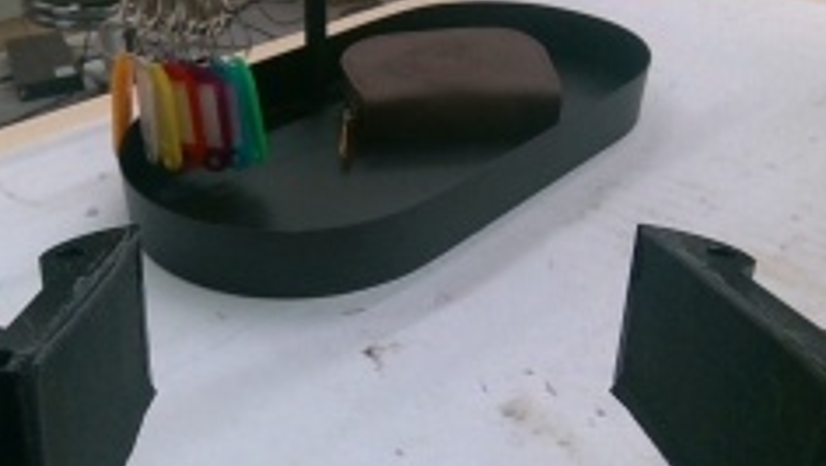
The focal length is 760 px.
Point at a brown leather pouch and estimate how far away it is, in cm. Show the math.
Location: (449, 89)
Endpoints: (348, 97), (553, 73)
Apparent size = √((553 - 348)² + (97 - 73)²) = 206 px
True size ≈ 10.3 cm
Depth = focal length × true size / apparent size = 760 × 10.3 / 206 = 38.0 cm
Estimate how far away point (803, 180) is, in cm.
33.6
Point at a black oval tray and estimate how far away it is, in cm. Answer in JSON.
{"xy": [313, 233], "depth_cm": 26.4}
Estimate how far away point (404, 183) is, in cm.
34.6
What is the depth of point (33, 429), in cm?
7.2
